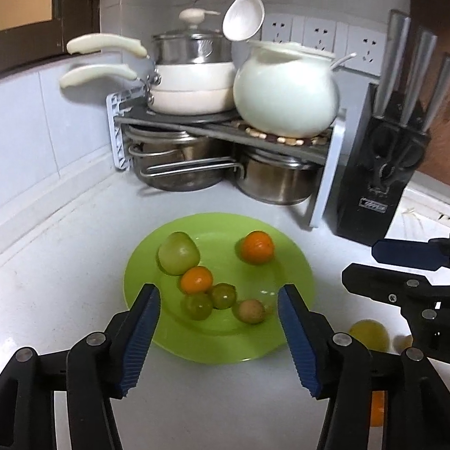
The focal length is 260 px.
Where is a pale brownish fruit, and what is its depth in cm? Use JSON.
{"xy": [250, 310], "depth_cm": 25.0}
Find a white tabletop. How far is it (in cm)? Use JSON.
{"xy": [9, 274], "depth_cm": 28.5}
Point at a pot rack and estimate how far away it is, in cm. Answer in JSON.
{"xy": [222, 126], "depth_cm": 37.3}
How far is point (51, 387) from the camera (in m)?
0.06
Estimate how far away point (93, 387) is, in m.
0.05
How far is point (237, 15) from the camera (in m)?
0.33
